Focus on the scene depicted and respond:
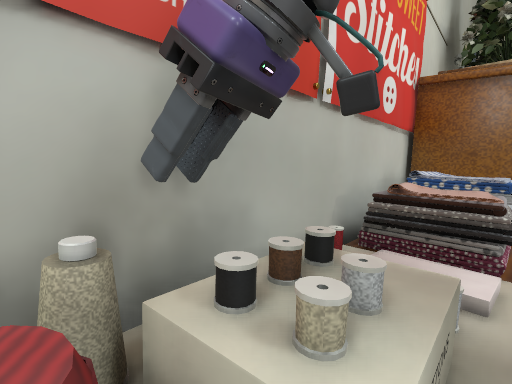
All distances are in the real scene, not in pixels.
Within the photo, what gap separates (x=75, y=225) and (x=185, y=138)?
14.0 centimetres

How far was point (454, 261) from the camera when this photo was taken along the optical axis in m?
0.53

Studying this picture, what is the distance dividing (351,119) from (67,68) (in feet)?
1.97

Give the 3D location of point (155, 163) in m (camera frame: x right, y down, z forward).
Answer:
(-0.080, -0.023, 0.234)

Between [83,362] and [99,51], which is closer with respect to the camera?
[83,362]

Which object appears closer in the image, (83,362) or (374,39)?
(83,362)

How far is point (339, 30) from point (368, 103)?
19.55 inches

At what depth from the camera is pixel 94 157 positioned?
0.903 ft

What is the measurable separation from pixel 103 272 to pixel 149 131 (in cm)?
16.9

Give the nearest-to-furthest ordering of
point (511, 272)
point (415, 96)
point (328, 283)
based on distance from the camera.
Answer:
point (328, 283) → point (511, 272) → point (415, 96)

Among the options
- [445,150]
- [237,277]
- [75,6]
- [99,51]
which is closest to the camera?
[237,277]

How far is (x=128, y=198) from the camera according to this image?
0.998 feet

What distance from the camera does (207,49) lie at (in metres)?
0.18

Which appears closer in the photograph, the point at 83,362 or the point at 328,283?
the point at 83,362

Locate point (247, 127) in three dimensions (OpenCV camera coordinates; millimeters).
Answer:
(-12, -94, 431)

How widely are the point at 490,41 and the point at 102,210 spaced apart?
1.59m

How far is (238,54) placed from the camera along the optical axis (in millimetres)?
182

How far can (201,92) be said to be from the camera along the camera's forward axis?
20.3cm

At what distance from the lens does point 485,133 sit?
95.7 centimetres

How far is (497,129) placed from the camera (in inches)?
36.87

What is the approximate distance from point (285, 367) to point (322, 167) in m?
0.52

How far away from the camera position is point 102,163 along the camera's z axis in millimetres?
281

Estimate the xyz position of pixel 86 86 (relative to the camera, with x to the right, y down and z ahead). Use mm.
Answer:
(-152, -95, 264)
